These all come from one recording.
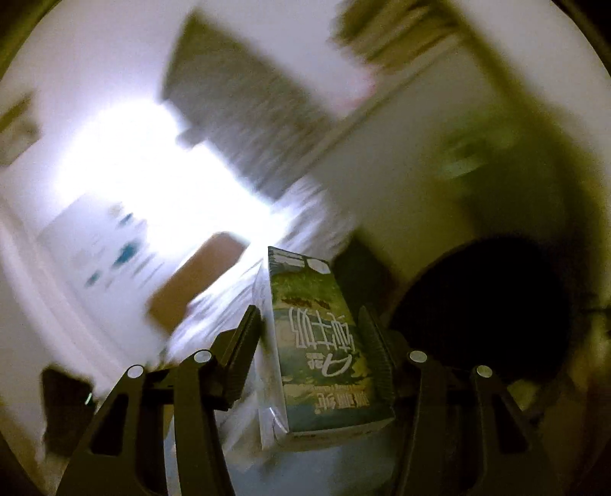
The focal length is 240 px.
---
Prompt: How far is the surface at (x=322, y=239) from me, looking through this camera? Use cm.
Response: 108.0 cm

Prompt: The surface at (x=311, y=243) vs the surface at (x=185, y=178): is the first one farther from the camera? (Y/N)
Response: N

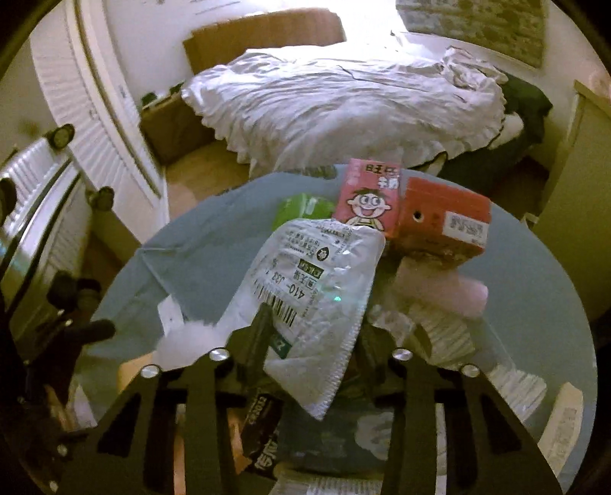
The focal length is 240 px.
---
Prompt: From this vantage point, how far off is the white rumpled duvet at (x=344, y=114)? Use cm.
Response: 45.4 cm

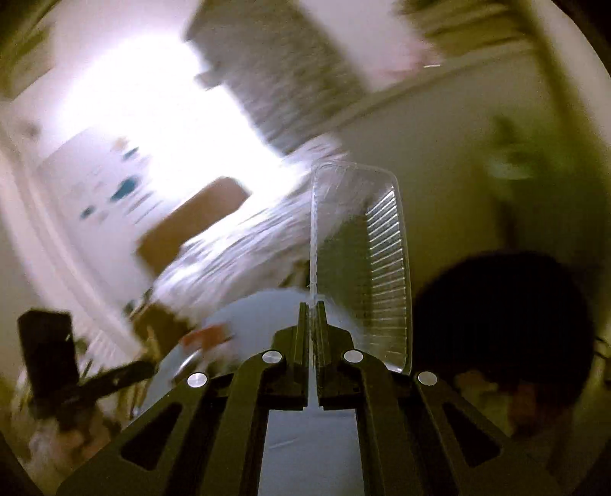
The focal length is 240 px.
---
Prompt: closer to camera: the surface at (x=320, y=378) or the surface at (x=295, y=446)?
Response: The surface at (x=320, y=378)

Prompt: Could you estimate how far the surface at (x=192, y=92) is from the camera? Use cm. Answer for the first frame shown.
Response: 181.2 cm

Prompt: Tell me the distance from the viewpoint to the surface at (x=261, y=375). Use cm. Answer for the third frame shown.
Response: 7.1 cm

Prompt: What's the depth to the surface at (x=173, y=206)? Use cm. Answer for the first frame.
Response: 276.9 cm

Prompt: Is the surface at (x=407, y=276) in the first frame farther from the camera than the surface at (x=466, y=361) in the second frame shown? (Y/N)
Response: Y

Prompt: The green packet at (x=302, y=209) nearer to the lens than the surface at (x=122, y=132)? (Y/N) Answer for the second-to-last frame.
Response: Y

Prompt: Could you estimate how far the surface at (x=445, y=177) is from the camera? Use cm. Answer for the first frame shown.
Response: 33.8 cm

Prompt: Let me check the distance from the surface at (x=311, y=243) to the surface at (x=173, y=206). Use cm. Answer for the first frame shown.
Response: 255.5 cm

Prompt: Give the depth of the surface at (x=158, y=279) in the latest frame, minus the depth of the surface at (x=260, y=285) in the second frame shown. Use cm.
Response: 198.8 cm

